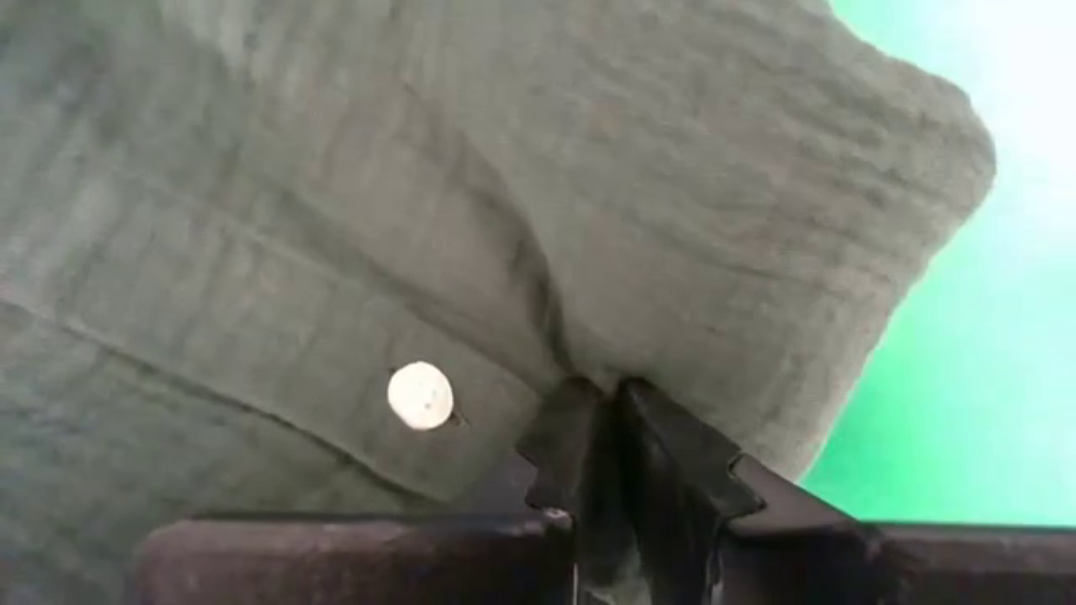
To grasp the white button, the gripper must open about 1.2 cm.
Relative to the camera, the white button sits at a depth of 10.7 cm.
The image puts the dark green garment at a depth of 10.5 cm.
